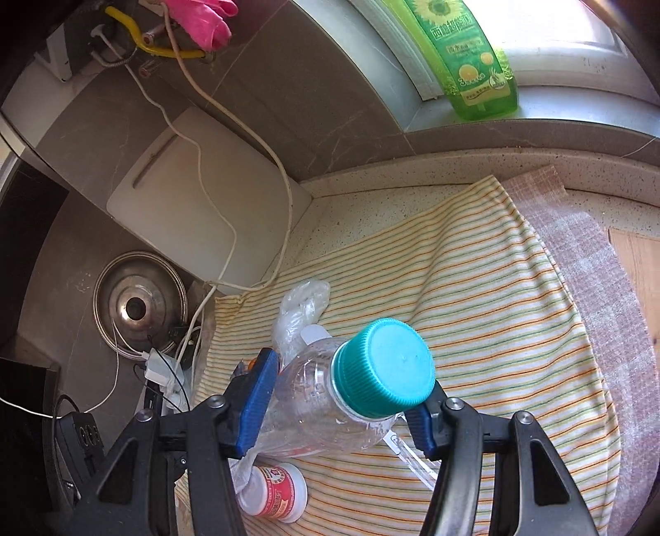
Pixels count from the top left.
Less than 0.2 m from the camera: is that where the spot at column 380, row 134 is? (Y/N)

N

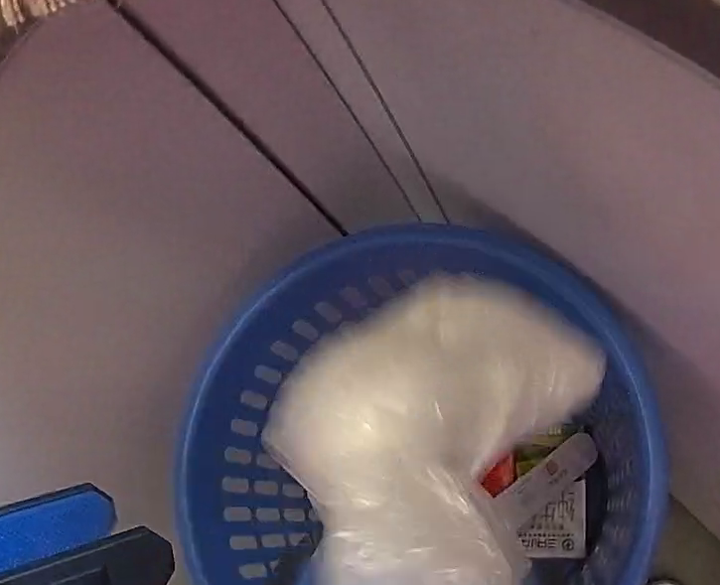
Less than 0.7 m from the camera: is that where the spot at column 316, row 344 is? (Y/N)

Y

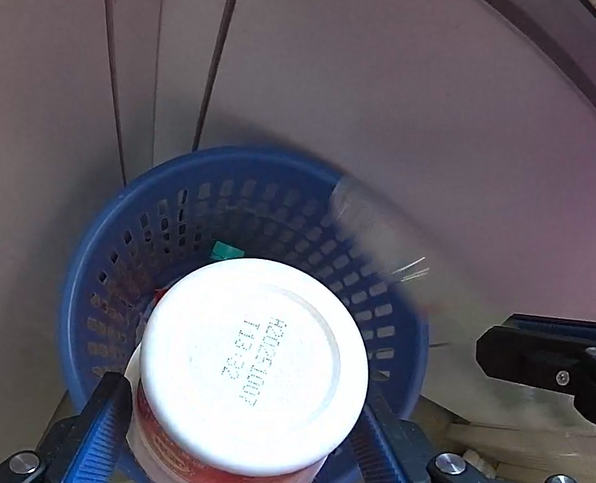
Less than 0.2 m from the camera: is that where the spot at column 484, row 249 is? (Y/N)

N

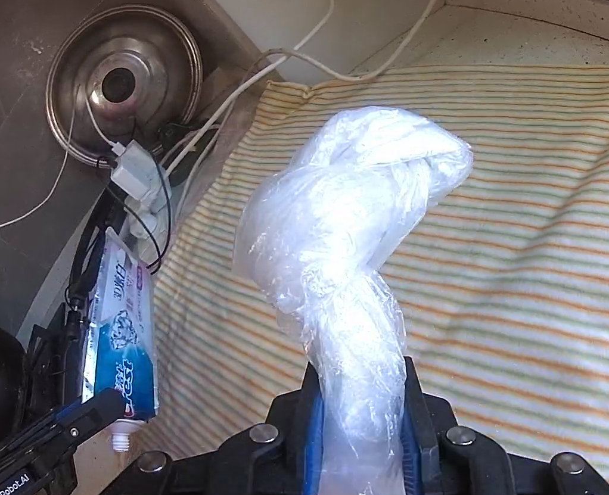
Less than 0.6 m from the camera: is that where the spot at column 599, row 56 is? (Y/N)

Y

